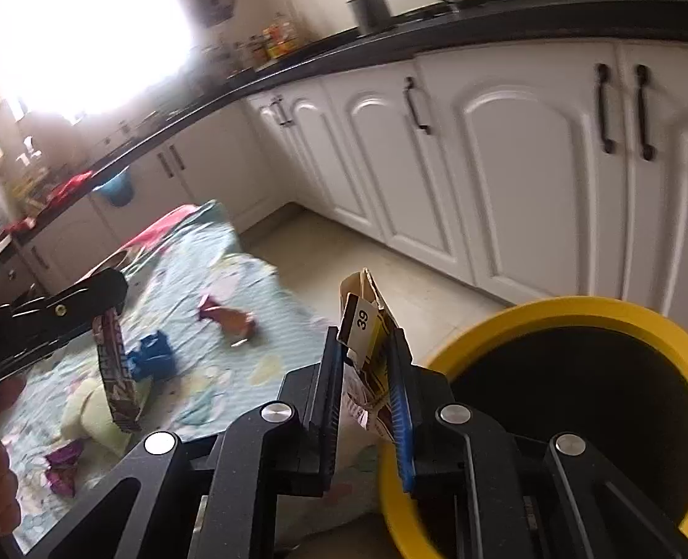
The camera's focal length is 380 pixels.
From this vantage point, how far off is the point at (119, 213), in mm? ~1470 millimeters
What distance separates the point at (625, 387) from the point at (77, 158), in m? ~2.401 meters
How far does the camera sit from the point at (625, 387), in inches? ~10.7 inches
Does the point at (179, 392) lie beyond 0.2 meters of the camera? yes
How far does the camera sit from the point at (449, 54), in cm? ~53.8 centimeters
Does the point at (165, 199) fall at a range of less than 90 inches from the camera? yes
